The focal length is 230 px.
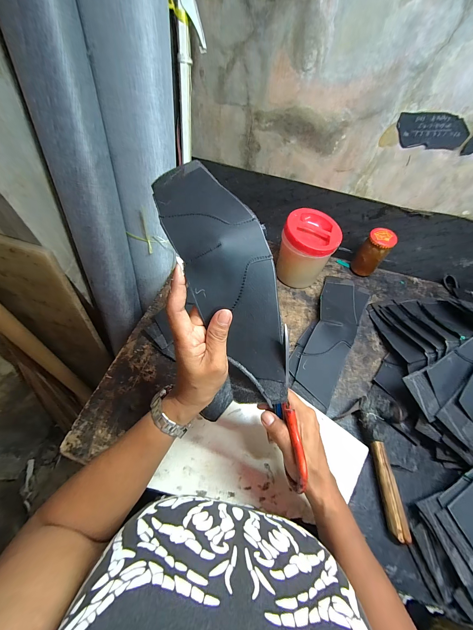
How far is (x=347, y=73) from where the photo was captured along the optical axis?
41.0 centimetres

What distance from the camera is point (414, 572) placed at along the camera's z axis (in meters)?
0.318

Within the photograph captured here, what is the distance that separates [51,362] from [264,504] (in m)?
0.790

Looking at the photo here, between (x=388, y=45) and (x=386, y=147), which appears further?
(x=386, y=147)

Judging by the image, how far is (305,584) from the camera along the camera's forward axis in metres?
0.192

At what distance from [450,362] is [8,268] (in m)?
0.884

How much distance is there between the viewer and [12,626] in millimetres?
150

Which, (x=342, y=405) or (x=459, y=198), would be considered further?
(x=459, y=198)

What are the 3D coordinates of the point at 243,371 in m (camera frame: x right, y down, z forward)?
(0.008, 0.061, 0.251)

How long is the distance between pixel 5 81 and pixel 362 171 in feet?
2.095

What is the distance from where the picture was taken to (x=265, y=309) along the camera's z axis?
9.43 inches

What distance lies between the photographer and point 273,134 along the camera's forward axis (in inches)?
20.29

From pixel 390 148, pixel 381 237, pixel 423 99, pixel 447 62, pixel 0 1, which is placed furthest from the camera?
pixel 381 237

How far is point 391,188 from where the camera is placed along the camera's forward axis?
1.713ft

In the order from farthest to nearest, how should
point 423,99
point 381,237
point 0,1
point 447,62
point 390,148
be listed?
1. point 381,237
2. point 390,148
3. point 423,99
4. point 447,62
5. point 0,1

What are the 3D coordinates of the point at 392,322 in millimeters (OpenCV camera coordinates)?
(340, 17, 503)

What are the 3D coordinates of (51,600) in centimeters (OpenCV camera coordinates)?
(-13.7, 21.1, 17.1)

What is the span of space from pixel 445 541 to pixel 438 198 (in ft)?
2.028

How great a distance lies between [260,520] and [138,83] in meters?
0.593

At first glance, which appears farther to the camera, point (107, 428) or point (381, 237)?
point (381, 237)

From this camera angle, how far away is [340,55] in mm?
396

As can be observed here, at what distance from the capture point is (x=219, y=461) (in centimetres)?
35.4

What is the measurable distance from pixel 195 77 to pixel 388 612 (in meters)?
0.873
